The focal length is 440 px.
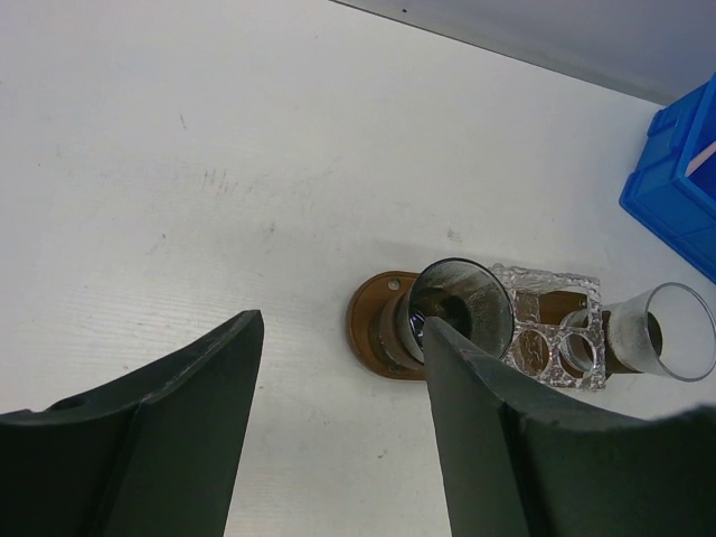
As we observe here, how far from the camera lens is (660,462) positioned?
0.123ft

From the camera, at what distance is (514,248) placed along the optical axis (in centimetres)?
49.6

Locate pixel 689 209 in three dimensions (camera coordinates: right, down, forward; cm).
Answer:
(38.8, -7.4, 50.4)

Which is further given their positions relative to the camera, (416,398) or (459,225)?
(459,225)

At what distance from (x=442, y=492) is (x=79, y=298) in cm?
36.2

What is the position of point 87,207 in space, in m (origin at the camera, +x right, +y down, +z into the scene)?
(-0.229, -0.056, 0.372)

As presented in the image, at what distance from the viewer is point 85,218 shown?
36.9 centimetres

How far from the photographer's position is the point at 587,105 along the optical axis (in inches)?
23.13

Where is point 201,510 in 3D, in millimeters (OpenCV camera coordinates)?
(-34, 53, 97)

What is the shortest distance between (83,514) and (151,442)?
0.014m

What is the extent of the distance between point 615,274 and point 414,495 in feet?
1.177

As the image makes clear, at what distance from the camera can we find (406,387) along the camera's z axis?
0.422 meters

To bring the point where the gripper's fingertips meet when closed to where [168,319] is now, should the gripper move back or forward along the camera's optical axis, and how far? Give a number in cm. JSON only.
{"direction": "forward", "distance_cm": 22.2}

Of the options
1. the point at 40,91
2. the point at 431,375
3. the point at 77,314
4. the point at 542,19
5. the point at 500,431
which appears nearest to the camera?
the point at 500,431

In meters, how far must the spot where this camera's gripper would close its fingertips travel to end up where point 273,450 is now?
0.269

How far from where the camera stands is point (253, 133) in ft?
1.419

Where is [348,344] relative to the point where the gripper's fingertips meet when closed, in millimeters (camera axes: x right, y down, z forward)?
(-2, 49, 264)

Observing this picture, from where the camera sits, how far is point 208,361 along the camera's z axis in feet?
0.327

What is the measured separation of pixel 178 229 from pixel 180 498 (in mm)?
339

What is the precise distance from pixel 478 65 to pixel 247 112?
0.298m

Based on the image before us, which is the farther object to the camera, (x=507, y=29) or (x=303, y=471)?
(x=507, y=29)

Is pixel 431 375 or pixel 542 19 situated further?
pixel 542 19

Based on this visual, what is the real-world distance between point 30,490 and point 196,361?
4.7 cm

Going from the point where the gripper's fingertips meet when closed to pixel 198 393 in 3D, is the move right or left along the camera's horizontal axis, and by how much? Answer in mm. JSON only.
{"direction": "left", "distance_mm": 29}

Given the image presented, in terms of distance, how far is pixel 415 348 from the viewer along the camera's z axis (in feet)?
0.988

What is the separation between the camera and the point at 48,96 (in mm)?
382

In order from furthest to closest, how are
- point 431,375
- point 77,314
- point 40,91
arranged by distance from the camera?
point 40,91, point 77,314, point 431,375
